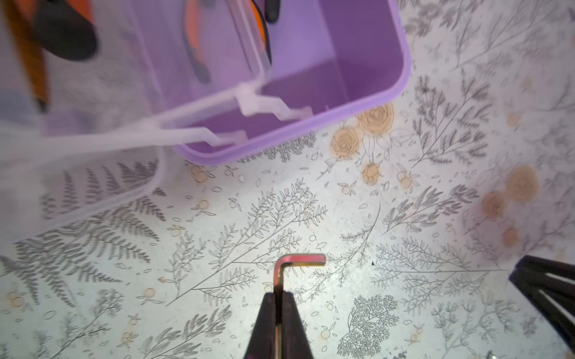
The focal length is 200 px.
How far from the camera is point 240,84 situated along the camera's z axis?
9.2 cm

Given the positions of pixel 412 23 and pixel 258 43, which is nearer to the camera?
pixel 258 43

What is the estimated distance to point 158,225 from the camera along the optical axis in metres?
0.182

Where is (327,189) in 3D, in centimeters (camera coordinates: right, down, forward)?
(4.7, 0.2, 19.8)

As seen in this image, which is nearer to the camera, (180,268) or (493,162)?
(180,268)

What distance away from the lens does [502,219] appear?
0.716 ft

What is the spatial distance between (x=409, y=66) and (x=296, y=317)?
149mm

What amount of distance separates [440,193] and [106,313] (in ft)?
1.115

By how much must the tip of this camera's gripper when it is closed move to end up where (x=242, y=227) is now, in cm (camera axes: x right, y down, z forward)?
(-3.4, -1.6, 9.6)

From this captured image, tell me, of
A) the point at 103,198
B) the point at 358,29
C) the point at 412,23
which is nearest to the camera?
the point at 358,29

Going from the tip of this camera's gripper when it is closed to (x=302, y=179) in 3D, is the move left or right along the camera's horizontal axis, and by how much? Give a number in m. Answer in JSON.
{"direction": "right", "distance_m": 0.024}

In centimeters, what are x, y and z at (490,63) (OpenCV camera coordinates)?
(22.4, -12.4, 21.3)

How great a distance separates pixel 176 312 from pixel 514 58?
0.421 m

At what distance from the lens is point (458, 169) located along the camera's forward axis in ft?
0.695

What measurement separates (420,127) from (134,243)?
29.5cm

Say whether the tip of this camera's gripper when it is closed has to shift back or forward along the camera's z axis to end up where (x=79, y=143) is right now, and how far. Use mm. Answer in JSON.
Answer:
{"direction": "back", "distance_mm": 21}

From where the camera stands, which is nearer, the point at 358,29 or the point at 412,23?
the point at 358,29

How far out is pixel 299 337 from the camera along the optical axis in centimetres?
6.7

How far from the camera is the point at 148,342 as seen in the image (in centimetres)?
18.3

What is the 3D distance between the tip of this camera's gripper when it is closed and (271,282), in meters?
0.105

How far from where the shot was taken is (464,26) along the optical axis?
209 mm

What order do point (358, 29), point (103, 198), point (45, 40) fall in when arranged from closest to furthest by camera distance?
point (45, 40)
point (358, 29)
point (103, 198)

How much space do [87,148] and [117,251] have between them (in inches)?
5.60

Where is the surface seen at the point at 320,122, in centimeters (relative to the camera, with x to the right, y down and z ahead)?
(2.5, -3.7, 12.1)

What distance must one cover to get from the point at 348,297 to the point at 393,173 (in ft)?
0.412

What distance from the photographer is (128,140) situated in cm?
8.5

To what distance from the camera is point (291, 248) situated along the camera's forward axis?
195mm
